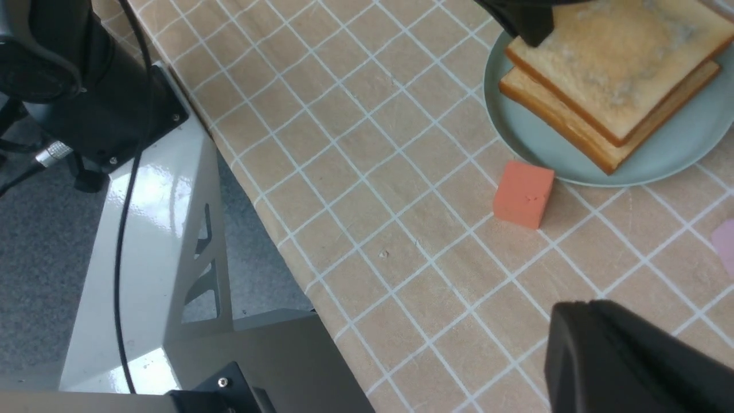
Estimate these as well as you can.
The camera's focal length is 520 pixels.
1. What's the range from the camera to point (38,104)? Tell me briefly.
The image puts point (38,104) at a depth of 425 millimeters.
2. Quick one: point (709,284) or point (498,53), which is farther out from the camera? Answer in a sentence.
In this photo, of point (498,53) and point (709,284), the more distant one is point (498,53).
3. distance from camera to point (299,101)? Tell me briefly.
The distance between the lens and point (299,101) is 489 millimeters.
